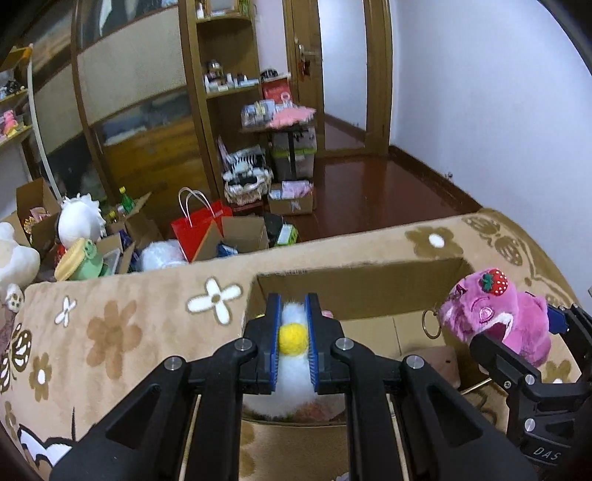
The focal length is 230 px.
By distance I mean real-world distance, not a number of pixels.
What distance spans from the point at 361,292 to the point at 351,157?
1.944m

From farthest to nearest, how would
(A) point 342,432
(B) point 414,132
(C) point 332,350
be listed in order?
1. (B) point 414,132
2. (A) point 342,432
3. (C) point 332,350

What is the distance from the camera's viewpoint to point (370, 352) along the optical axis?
0.070m

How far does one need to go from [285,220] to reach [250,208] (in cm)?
19.4

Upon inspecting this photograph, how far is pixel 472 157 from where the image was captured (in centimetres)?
106.2

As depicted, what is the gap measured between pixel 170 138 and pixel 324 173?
1.132m

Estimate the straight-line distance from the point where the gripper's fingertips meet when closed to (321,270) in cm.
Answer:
9.6

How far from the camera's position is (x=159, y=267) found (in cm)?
74.5

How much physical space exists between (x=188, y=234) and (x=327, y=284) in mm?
671

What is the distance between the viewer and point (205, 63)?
912mm

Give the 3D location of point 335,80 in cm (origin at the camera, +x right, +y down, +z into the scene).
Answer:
(34.2, -130.3, 149.2)

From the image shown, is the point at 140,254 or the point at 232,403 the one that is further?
the point at 140,254

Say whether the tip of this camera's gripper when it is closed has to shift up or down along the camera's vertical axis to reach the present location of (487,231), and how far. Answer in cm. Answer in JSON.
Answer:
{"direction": "up", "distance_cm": 5.8}

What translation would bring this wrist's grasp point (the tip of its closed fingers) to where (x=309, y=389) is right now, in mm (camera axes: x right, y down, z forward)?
(7, 29, -47)

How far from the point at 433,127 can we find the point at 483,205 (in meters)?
0.710

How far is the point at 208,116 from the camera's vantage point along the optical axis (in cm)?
95.6

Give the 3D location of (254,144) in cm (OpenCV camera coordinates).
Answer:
(-24.6, -62.0, 134.8)

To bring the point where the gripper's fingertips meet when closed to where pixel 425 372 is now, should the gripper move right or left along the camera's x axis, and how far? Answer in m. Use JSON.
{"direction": "right", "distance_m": 0.044}

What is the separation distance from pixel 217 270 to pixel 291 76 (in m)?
1.598

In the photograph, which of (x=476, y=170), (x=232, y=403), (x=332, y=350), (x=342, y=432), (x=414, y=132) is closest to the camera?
(x=232, y=403)

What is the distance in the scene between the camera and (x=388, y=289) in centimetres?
24.3

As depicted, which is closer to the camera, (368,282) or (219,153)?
(368,282)

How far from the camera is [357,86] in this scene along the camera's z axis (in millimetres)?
1541

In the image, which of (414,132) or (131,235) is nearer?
(131,235)

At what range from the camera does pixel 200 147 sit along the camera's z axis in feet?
3.442

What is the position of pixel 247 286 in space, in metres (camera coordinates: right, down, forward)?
(-0.073, 0.071, 0.353)

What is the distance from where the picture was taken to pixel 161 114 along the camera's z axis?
3.152ft
